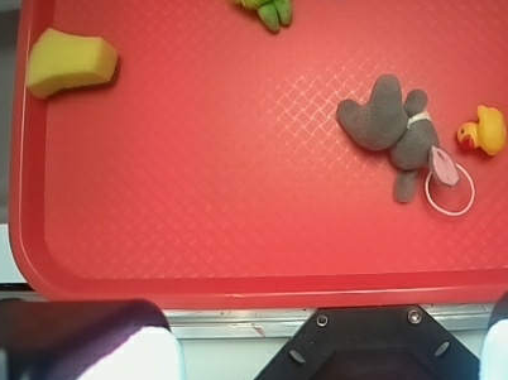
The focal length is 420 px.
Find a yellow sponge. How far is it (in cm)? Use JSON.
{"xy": [72, 62], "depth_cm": 28.6}
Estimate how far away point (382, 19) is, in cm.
31.3
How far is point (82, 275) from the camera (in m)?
0.30
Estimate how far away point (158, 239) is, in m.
0.30
